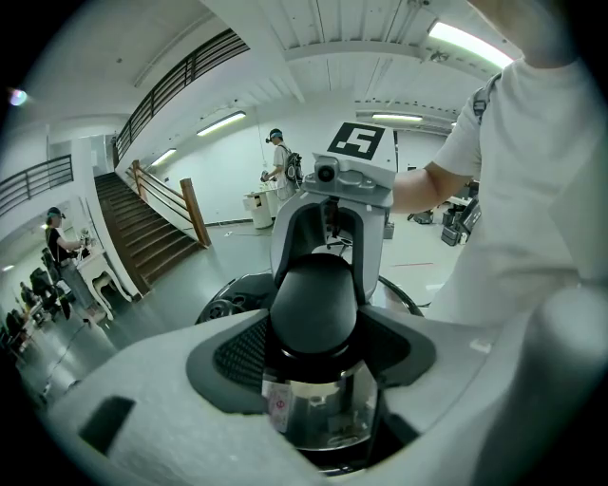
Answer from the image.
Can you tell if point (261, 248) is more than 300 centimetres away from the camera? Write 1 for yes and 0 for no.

0

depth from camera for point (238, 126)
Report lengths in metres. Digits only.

2.478

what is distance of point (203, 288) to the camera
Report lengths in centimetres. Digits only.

145.5

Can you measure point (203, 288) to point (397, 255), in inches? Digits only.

104.8

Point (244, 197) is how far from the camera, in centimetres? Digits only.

251.3

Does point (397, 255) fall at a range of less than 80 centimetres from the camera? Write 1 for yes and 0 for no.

0

